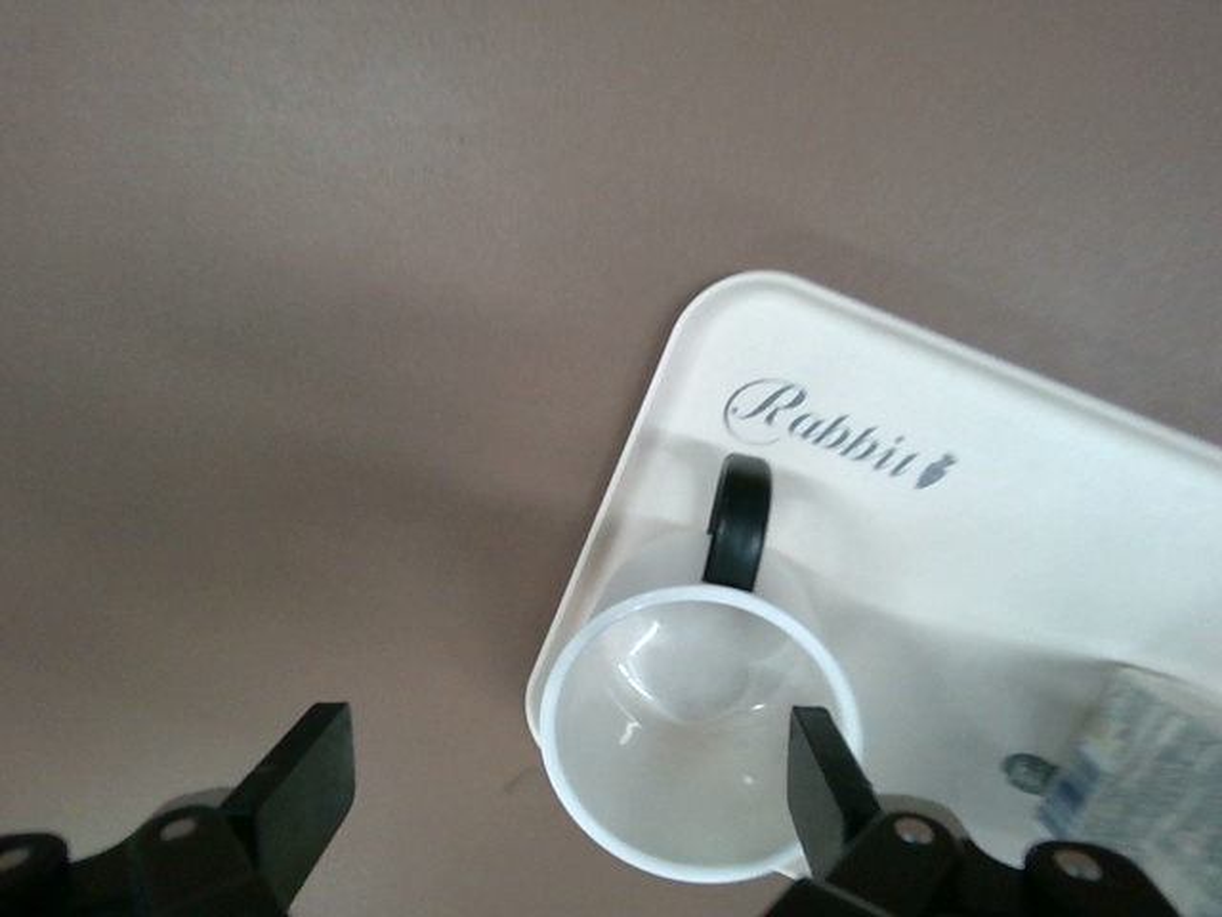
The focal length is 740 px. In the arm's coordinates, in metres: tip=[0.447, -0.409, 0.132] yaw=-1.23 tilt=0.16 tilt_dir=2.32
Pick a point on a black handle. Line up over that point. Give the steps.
Black handle: pixel (745, 488)
Spot straight below the gripper: (642, 567)
Offset right in the picture ≈ 0.039 m
Offset up in the picture ≈ 0.045 m
Picture right, in the arm's axes = (cos(yaw), sin(yaw)) = (cos(-1.23), sin(-1.23)) = (0.334, -0.942)
Picture up, in the arm's axes = (-sin(yaw), cos(yaw)) = (0.942, 0.334)
Move = offset right · picture right + offset up · picture up = 0.039 · (0.334, -0.942) + 0.045 · (0.942, 0.334) = (0.055, -0.022) m
Target = tip + move = (0.447, -0.409) + (0.055, -0.022) = (0.502, -0.431) m
Length of the move = √(0.055² + (-0.022)²) = 0.059 m
Lined up before moving (within 0.02 m)? 0.059 ≥ 0.02, so no
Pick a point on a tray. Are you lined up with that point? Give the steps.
Tray: pixel (1003, 539)
Spot straight below the gripper: (642, 567)
Offset right in the picture ≈ 0.138 m
Offset up in the picture ≈ 0.014 m
Picture right, in the arm's axes = (cos(yaw), sin(yaw)) = (cos(-1.23), sin(-1.23)) = (0.334, -0.942)
Picture up, in the arm's axes = (-sin(yaw), cos(yaw)) = (0.942, 0.334)
Move = offset right · picture right + offset up · picture up = 0.138 · (0.334, -0.942) + 0.014 · (0.942, 0.334) = (0.059, -0.125) m
Target = tip + move = (0.447, -0.409) + (0.059, -0.125) = (0.506, -0.534) m
Length of the move = √(0.059² + (-0.125)²) = 0.138 m
Lined up (within 0.02 m)? 0.138 ≥ 0.02, so no
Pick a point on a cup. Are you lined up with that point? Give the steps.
Cup: pixel (673, 696)
Spot straight below the gripper: (642, 567)
Offset right in the picture ≈ 0.013 m
Offset up in the picture ≈ -0.054 m
Picture right, in the arm's axes = (cos(yaw), sin(yaw)) = (cos(-1.23), sin(-1.23)) = (0.334, -0.942)
Picture up, in the arm's axes = (-sin(yaw), cos(yaw)) = (0.942, 0.334)
Move = offset right · picture right + offset up · picture up = 0.013 · (0.334, -0.942) + (-0.054) · (0.942, 0.334) = (-0.047, -0.030) m
Target = tip + move = (0.447, -0.409) + (-0.047, -0.030) = (0.400, -0.439) m
Length of the move = √((-0.047)² + (-0.030)²) = 0.056 m
Lined up (within 0.02 m)? 0.056 ≥ 0.02, so no
